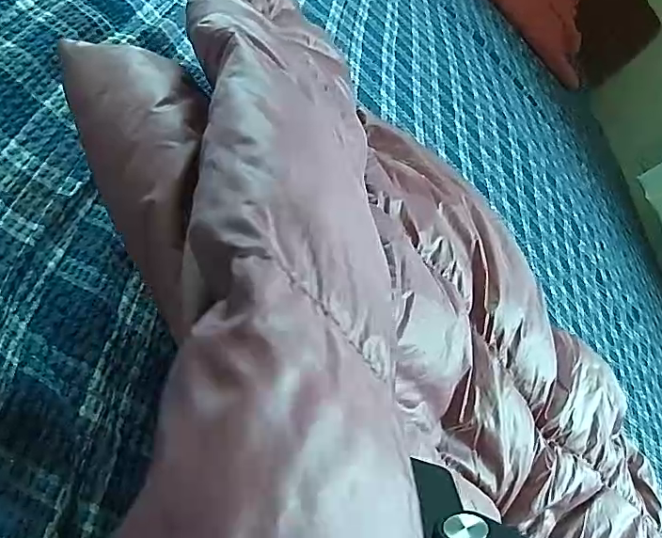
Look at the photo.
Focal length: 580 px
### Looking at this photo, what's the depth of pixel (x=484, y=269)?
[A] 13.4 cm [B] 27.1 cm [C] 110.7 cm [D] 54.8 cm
B

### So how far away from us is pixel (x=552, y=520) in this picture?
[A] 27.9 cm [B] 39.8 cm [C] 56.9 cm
A

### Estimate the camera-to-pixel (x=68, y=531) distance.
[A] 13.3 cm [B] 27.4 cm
A

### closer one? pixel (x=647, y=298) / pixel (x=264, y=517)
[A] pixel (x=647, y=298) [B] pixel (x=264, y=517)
B

